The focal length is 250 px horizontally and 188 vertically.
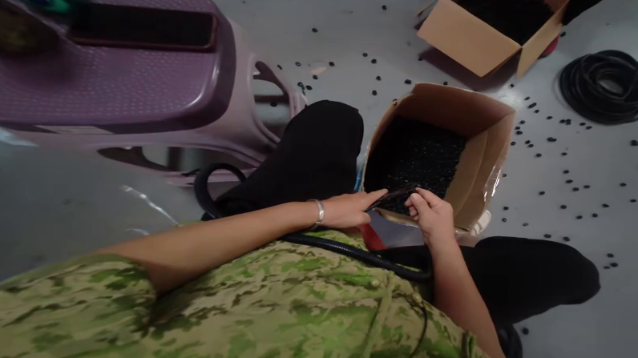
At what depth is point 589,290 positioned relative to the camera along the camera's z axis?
31.0cm

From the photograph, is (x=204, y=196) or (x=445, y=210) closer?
(x=445, y=210)

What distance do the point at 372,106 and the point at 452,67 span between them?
0.40 m

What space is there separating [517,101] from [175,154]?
1.25 meters

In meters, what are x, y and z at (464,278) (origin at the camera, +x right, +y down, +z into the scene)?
(0.202, 0.191, 0.331)

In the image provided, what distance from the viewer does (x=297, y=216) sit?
0.35 m

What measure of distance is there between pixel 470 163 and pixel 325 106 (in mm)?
471

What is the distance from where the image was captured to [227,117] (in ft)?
1.53

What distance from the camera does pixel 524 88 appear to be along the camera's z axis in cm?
81.7

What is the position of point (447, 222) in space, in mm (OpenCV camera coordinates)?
(197, 94, 367)

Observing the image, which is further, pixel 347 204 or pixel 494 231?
pixel 494 231

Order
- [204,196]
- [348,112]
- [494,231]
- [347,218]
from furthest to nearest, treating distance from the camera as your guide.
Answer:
[494,231] > [348,112] > [204,196] > [347,218]

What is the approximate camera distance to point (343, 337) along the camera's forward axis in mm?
158

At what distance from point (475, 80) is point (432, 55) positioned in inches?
8.40

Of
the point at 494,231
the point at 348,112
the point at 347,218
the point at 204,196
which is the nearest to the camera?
the point at 347,218

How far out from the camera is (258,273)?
30.6 cm

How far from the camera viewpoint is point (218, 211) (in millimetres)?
424

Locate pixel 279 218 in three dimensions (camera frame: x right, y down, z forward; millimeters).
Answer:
(-42, 61, 342)

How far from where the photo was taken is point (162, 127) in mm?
459

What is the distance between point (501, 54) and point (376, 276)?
0.94m

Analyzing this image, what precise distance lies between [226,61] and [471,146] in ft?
2.15

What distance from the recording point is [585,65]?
0.73m
